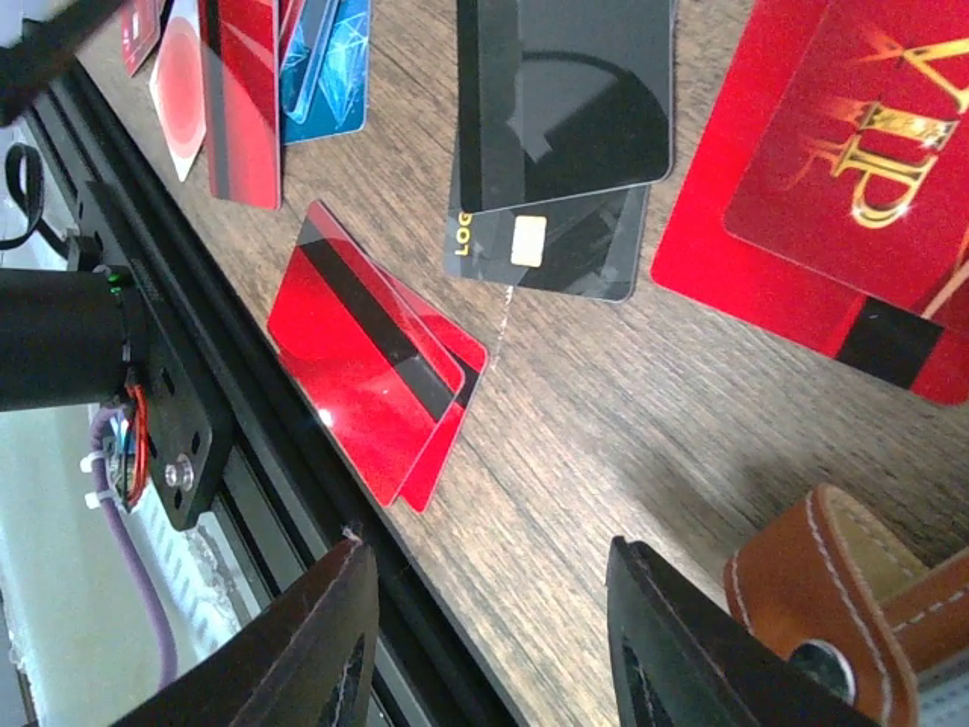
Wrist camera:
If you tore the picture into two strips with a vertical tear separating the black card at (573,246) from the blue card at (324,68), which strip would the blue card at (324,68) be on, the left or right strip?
Left
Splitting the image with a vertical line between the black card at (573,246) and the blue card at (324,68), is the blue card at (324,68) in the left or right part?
Left
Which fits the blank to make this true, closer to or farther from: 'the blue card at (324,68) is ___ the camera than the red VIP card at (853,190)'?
Farther from
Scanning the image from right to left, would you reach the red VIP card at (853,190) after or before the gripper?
Before
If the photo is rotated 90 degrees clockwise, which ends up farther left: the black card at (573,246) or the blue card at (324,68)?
The black card
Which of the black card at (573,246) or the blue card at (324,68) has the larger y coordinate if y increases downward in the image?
The black card
